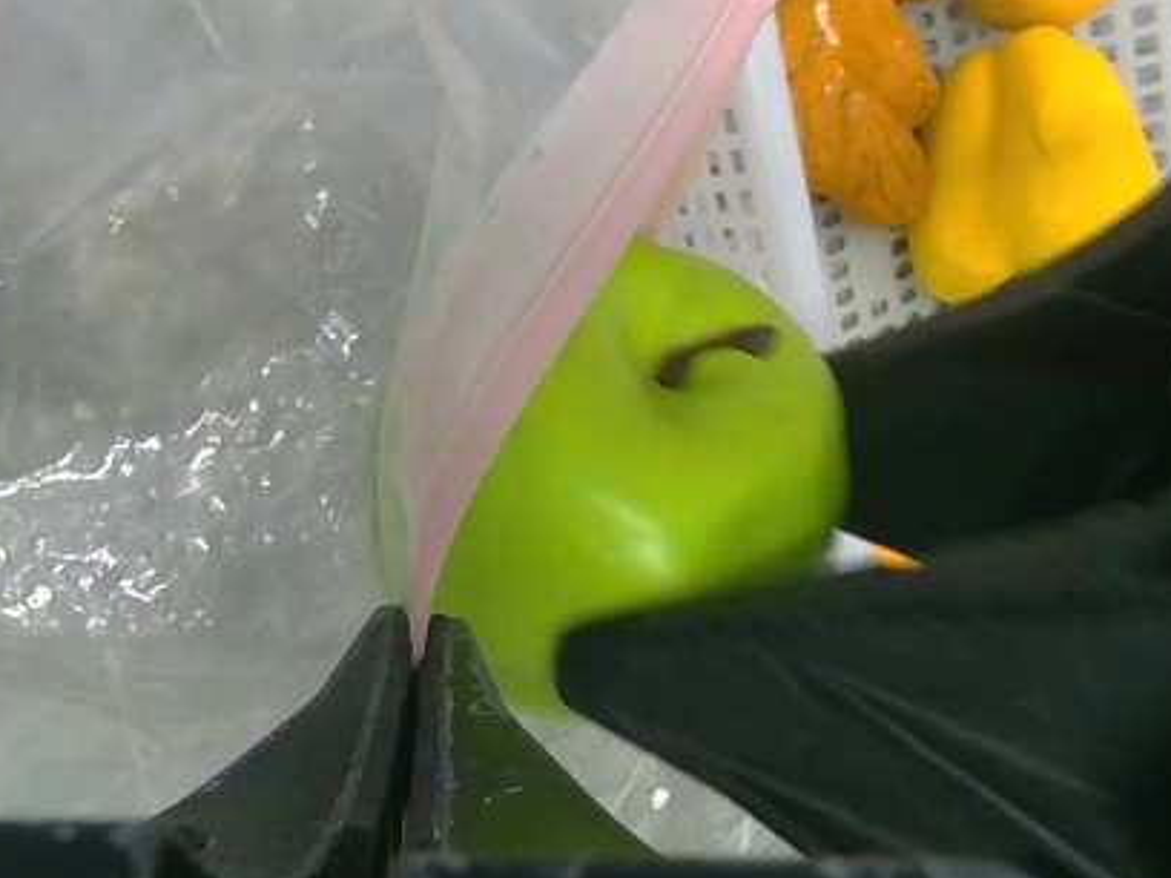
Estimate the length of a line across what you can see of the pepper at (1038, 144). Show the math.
Actual size ≈ 7.2 cm
Endpoints: (930, 198), (1128, 100)
Apparent size = √((1128 − 930)² + (198 − 100)²) = 221 px
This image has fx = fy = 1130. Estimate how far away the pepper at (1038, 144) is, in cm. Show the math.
Depth = focal length × actual size / apparent size = 1130 × 7.2 / 221 = 36.8 cm
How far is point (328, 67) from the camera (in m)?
0.332
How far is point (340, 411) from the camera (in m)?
0.343
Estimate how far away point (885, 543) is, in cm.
21.8
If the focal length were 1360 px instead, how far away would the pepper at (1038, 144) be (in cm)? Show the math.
Depth = focal length × actual size / apparent size = 1360 × 7.2 / 221 = 44.3 cm
